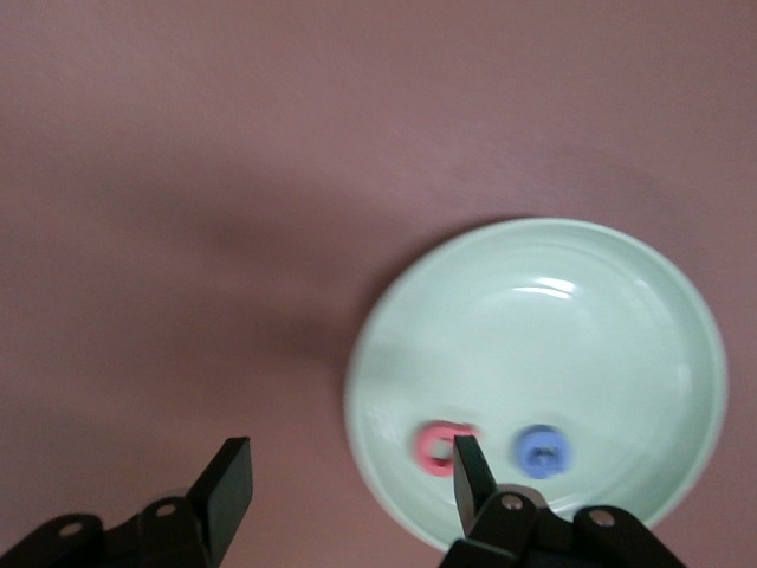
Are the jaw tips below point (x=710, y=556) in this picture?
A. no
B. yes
A

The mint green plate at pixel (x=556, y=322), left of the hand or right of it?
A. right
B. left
A

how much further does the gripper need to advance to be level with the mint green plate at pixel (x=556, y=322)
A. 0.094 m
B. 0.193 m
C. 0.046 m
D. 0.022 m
A

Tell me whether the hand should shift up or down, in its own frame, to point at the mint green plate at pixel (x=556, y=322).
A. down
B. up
B

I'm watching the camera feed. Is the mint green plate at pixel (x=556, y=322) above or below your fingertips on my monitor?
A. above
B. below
A

